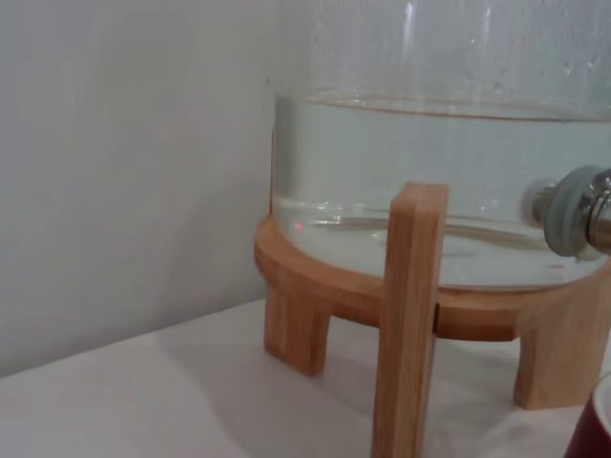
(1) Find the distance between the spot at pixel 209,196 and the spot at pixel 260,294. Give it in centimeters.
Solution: 10.0 centimeters.
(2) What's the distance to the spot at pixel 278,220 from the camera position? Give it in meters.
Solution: 0.267 meters.
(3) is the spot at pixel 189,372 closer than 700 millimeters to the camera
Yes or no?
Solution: Yes.
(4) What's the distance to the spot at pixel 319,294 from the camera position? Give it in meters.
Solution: 0.217 meters.
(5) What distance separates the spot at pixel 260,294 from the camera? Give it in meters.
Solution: 0.459 meters.
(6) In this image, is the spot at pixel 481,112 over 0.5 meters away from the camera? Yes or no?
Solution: No.
